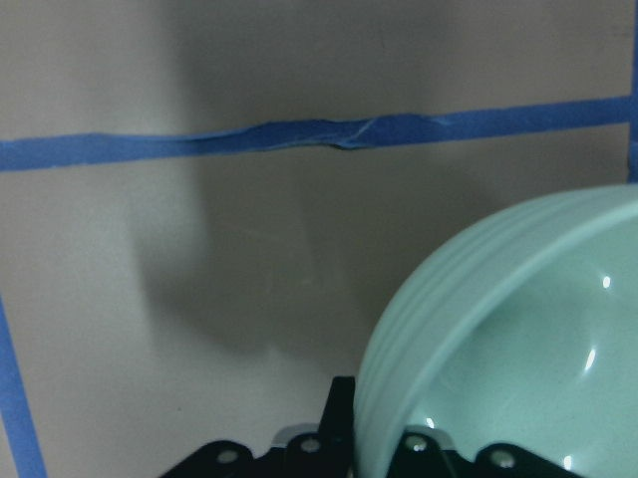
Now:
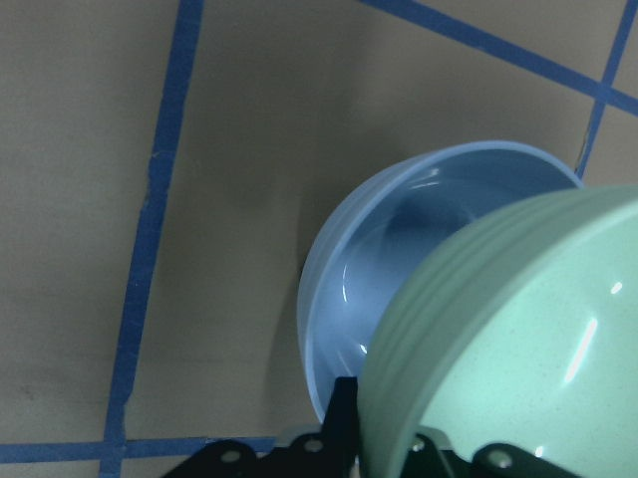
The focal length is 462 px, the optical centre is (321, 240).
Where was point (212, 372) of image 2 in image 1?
out of view
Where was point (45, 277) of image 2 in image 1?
out of view
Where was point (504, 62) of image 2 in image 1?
out of view
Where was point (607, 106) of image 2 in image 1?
out of view
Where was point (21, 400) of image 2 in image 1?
[541, 39]
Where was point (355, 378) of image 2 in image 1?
on the gripper
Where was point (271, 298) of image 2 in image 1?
out of view
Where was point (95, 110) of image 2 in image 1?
out of view
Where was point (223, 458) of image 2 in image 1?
on the gripper
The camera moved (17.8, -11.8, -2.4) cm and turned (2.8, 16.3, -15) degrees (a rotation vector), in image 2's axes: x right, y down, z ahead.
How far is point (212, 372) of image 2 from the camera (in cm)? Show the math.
Same point in image 1: out of view, so can't triangulate
Estimated depth ~ 23.6 cm
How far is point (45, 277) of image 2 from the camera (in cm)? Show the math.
Same point in image 1: out of view, so can't triangulate
Estimated depth ~ 19.8 cm
